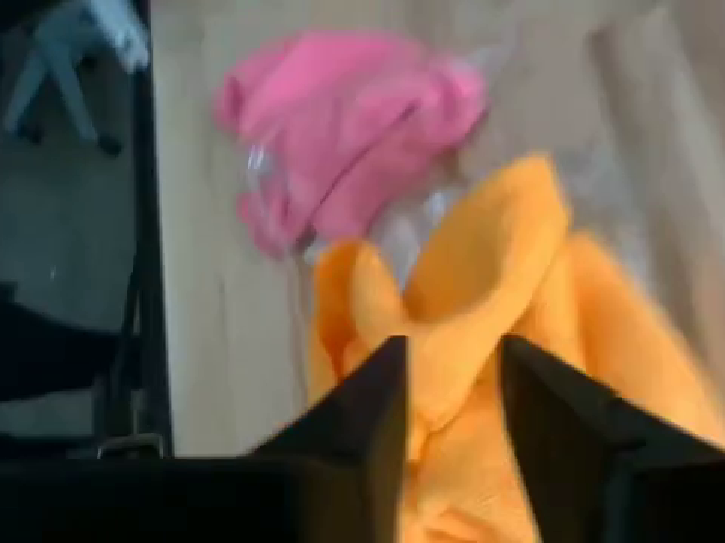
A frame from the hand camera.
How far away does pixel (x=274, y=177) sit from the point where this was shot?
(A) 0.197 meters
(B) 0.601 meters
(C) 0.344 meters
C

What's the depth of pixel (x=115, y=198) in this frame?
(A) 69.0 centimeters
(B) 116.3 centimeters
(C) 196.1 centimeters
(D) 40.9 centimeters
D

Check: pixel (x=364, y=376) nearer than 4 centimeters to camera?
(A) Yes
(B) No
B

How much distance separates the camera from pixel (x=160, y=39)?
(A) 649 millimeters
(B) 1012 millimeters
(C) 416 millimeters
C

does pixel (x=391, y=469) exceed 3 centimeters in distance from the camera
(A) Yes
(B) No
A

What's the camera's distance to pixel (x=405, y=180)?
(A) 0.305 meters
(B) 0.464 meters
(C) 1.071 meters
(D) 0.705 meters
A

